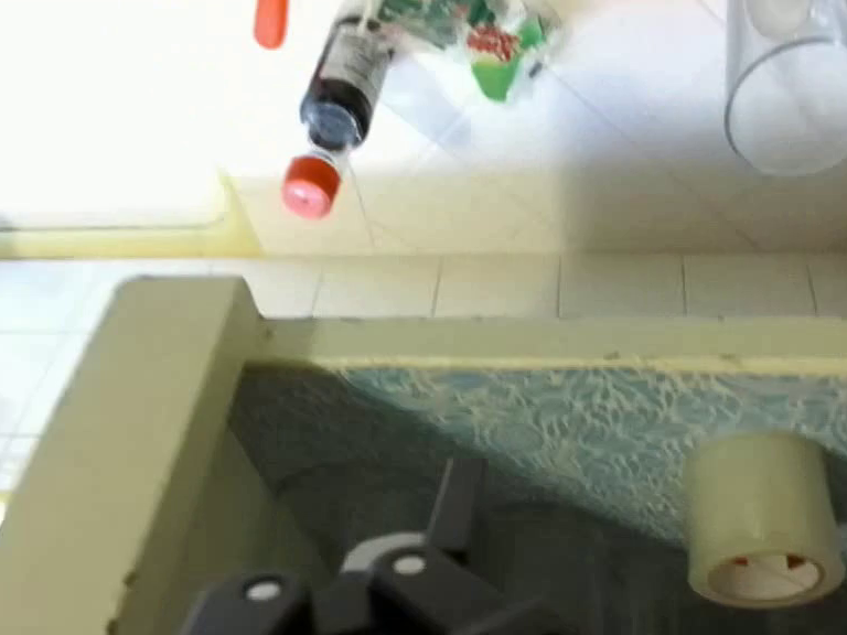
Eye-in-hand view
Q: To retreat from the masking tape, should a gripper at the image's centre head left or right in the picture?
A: left
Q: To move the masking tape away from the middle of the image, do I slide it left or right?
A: right
